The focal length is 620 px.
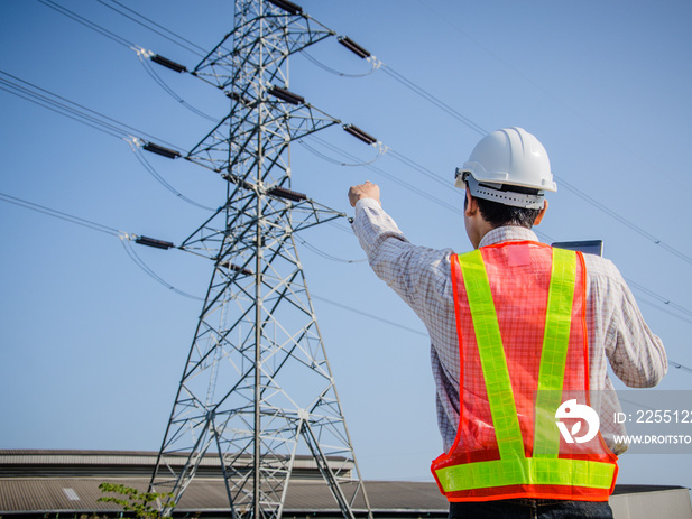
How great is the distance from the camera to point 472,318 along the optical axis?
1.82 m

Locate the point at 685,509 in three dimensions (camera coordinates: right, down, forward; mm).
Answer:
(17078, 12569, 31052)

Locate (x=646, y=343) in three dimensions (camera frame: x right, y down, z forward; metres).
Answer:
(0.95, 0.27, 1.95)

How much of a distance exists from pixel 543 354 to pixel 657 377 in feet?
1.59

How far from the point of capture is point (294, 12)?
58.7 ft

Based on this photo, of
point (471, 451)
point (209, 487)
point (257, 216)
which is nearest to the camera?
point (471, 451)

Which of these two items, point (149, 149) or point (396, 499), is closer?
point (149, 149)

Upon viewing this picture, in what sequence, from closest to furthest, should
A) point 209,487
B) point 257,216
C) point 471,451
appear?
point 471,451, point 257,216, point 209,487

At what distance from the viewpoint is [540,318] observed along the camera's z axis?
1798mm

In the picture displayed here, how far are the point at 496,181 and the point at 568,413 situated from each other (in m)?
0.80

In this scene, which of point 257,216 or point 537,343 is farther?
point 257,216

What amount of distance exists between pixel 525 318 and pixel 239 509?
1445cm

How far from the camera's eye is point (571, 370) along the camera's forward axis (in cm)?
180

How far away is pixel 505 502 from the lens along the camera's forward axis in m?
1.70

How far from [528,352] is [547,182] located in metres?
0.71

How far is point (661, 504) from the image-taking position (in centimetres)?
2837

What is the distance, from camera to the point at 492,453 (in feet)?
5.60

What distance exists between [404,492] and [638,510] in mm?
10204

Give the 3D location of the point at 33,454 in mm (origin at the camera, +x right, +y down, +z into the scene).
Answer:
(-13113, 8182, 26330)

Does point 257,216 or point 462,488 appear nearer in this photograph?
point 462,488

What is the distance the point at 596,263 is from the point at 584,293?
14 cm

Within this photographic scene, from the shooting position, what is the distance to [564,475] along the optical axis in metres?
1.70

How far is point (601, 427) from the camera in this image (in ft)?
6.13
